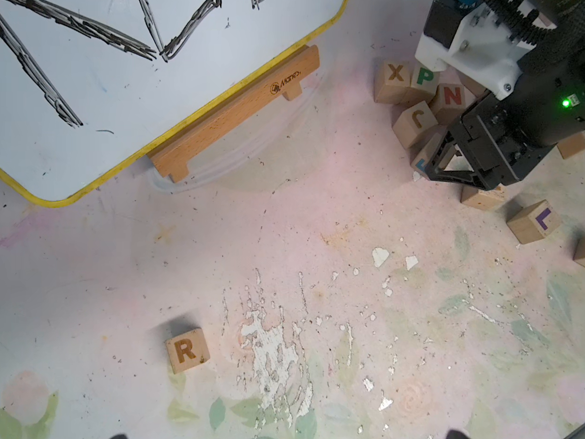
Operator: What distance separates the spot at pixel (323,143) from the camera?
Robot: 0.368 meters
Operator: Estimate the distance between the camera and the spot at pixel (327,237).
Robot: 0.341 meters
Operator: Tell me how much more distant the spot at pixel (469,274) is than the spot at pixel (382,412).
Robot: 0.048 meters
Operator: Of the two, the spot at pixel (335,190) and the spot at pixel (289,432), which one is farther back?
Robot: the spot at pixel (335,190)
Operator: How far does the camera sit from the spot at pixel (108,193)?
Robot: 0.329 meters
